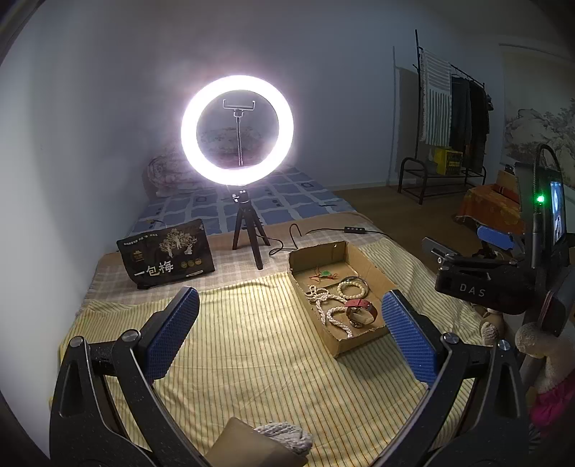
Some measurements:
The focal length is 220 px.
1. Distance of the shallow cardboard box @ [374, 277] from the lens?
0.456 m
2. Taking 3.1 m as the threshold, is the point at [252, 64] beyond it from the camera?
No
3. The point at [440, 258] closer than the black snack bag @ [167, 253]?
Yes
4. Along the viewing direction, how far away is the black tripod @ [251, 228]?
0.563 m
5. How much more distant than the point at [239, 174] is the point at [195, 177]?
0.671 m
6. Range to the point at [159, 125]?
1.328 m
